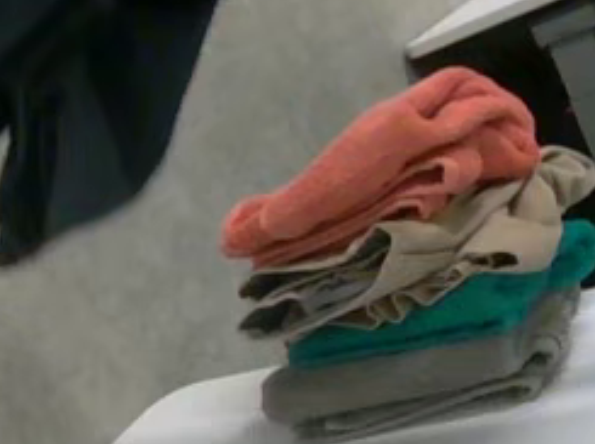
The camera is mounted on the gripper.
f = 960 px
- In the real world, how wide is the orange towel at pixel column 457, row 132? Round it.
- 0.07 meters.
